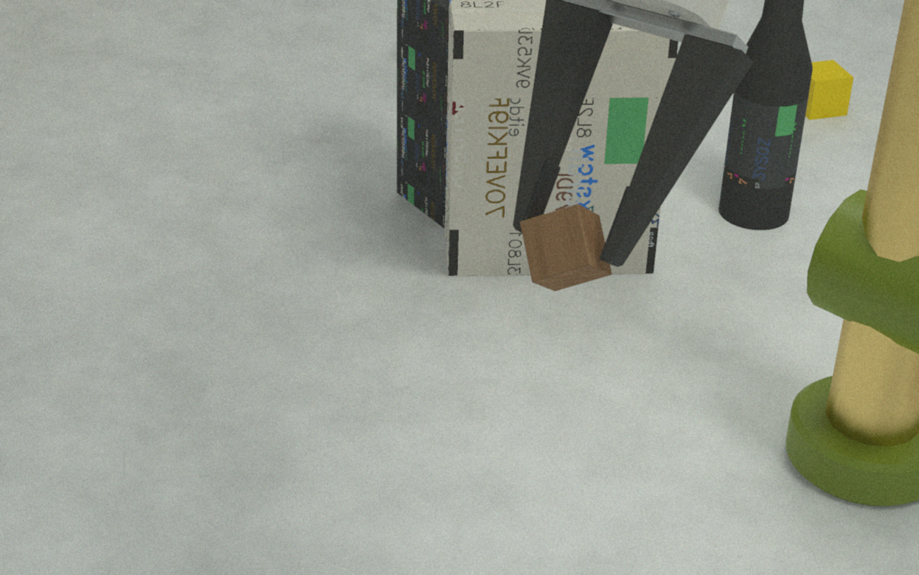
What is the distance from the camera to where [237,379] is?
1115mm

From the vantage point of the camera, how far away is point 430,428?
1.07 m

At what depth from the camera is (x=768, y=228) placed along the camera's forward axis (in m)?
1.31

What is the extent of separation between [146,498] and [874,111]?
83.5 cm

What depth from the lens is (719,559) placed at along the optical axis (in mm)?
969

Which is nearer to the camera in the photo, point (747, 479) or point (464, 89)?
point (747, 479)

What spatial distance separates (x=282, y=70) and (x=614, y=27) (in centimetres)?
50.6

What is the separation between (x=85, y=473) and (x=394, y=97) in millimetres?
594

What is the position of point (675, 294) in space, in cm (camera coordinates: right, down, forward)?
(17.0, 0.5, 122.1)

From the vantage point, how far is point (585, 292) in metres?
1.22

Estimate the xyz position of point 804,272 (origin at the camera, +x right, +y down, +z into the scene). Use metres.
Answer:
(0.278, -0.012, 1.253)

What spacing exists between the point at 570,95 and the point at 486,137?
491 mm

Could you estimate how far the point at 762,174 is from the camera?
127.7cm

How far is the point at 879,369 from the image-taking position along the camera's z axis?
38.63 inches

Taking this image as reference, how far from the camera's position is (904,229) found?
0.93 m

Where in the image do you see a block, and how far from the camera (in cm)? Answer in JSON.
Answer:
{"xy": [565, 247], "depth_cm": 66.2}

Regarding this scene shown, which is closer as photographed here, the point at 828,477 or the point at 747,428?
the point at 828,477

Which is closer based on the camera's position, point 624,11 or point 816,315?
point 624,11
